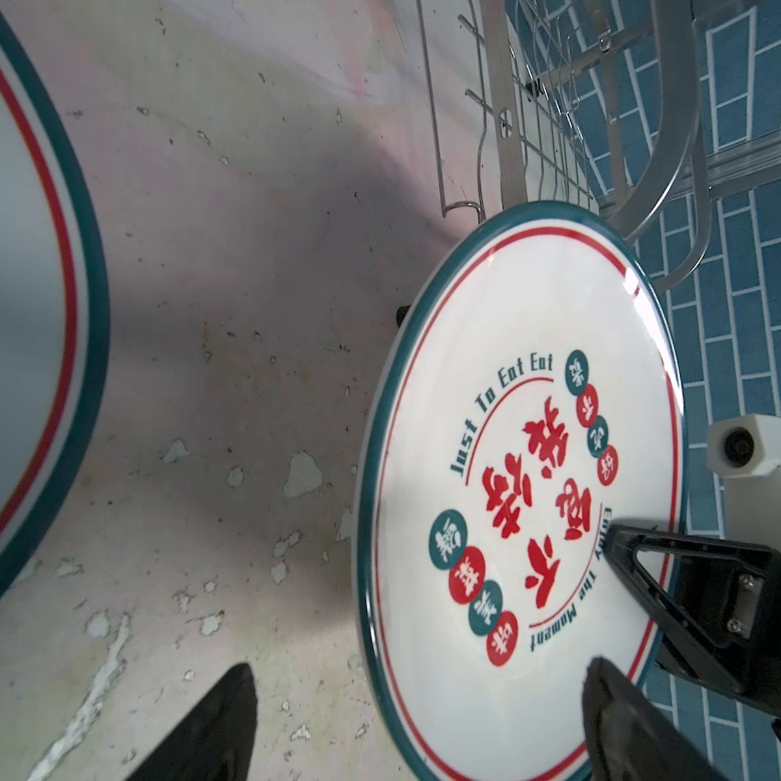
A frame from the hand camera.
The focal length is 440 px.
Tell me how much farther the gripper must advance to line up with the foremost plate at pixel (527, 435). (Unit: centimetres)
8.8 cm.
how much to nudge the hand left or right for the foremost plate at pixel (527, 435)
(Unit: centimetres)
Right: 4.2 cm.
